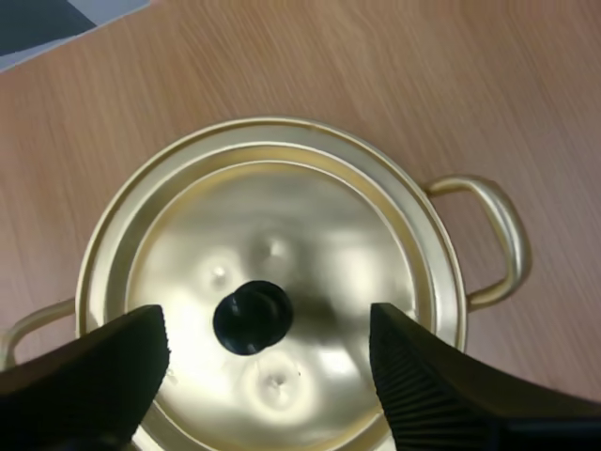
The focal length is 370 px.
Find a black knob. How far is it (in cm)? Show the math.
Position in the image: (254, 317)
Edge pixels: (220, 340), (286, 296)
Size in pixels = sqrt((286 - 220)^2 + (340 - 296)^2) = 79 px
True size ≈ 3.2 cm
Distance from the camera = focal length * true size / size in pixels = 370 * 3.2 / 79 = 15.0 cm
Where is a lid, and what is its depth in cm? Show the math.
Position in the image: (288, 204)
Edge pixels: (80, 284), (460, 284)
Size in pixels = 460 - 80 = 380 px
True size ≈ 17.8 cm
Distance from the camera = focal length * true size / size in pixels = 370 * 17.8 / 380 = 17.3 cm
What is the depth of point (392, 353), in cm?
9.7
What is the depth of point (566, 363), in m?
0.208
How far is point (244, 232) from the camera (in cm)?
17.6
